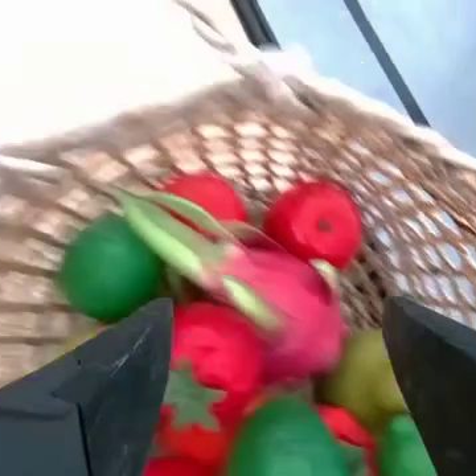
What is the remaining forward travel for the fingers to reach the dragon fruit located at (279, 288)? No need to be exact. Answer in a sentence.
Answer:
To be level with the dragon fruit located at (279, 288), the gripper must still advance 14 centimetres.
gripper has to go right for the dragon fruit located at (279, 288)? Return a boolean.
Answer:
true
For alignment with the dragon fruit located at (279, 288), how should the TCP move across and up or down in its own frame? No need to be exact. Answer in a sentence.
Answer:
The in-plane displacement from the gripper axis to the dragon fruit located at (279, 288) amounts to 2 centimetres right and 6 centimetres down.
